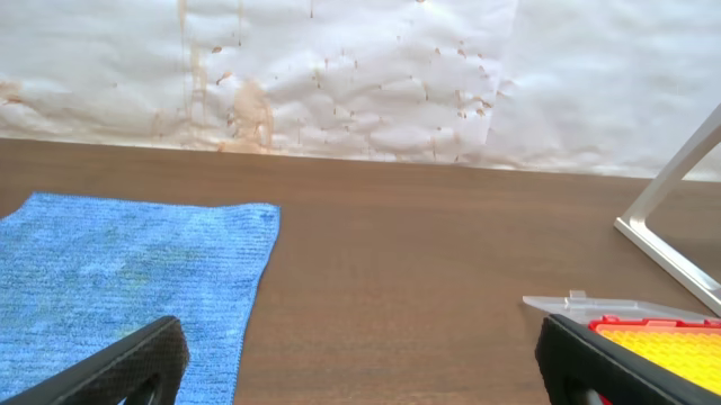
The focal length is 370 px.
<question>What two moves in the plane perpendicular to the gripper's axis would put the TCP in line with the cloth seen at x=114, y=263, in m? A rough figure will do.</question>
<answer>You'd move 0.24 meters left and 0.13 meters down.</answer>
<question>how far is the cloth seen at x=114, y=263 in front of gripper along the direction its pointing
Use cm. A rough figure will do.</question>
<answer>Around 20 centimeters to go.</answer>
